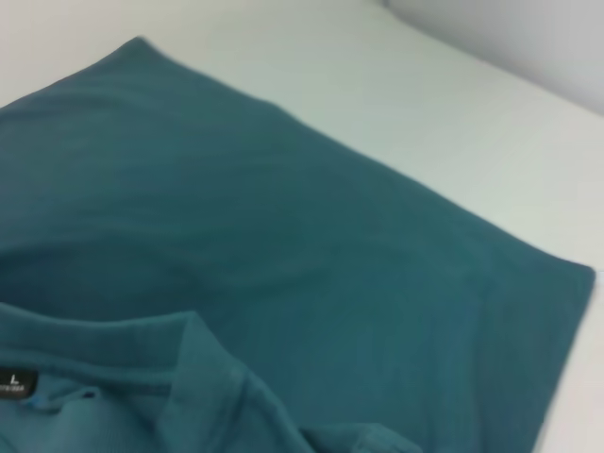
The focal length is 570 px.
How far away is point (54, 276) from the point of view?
39.8 centimetres

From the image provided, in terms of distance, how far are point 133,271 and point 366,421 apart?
0.640ft

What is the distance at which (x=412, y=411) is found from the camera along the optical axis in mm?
379

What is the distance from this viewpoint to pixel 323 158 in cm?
57.9

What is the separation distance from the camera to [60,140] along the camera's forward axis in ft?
1.67

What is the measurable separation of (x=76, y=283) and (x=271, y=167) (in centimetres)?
21.7

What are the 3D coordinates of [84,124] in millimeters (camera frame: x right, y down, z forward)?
(-207, -97, 535)

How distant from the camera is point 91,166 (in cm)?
49.2

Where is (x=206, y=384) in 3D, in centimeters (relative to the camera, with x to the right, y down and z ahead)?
(-5.8, 8.9, 32.8)

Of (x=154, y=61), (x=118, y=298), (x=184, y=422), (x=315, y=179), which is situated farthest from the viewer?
(x=154, y=61)

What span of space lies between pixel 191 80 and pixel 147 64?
0.178 feet

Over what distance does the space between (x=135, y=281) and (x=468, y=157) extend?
40.1 cm

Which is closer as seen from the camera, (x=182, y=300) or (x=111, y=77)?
(x=182, y=300)

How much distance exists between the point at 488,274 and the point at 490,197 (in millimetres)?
125

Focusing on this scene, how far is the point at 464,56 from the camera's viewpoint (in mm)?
854

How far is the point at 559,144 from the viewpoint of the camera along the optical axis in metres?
0.71

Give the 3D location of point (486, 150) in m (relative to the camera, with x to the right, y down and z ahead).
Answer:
(0.206, -0.090, 0.663)

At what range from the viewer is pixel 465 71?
2.666 feet

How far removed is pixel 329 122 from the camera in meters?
0.64

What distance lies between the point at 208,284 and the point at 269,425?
128mm

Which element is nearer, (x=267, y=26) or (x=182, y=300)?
(x=182, y=300)

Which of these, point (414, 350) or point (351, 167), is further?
point (351, 167)

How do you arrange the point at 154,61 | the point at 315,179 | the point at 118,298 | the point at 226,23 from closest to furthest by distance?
the point at 118,298
the point at 315,179
the point at 154,61
the point at 226,23
